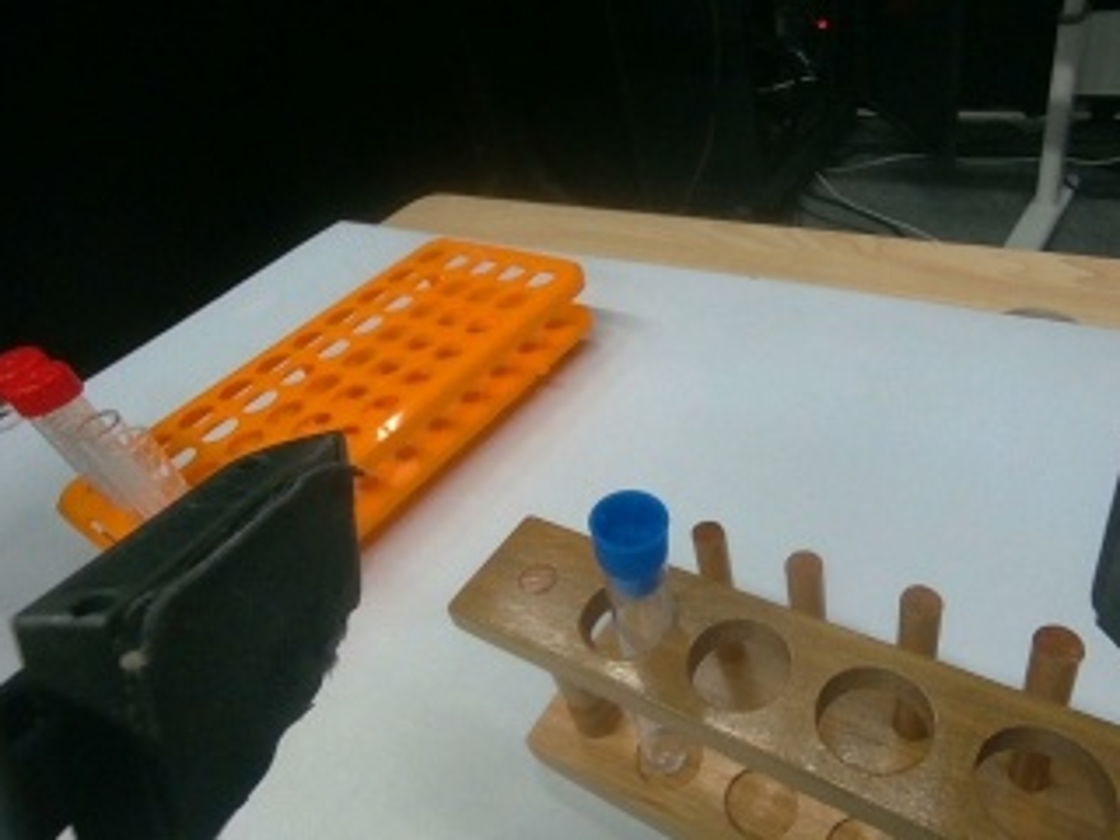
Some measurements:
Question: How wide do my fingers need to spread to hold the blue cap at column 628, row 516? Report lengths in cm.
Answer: Approx. 1.5 centimeters.

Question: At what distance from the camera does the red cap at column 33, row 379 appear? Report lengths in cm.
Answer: Approx. 26.1 centimeters.

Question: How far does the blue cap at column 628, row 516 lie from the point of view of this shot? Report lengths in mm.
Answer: Approx. 157 millimeters.

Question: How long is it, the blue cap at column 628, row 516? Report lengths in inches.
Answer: Approx. 0.8 inches.

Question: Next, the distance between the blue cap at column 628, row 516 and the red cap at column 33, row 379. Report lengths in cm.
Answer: Approx. 23.6 centimeters.

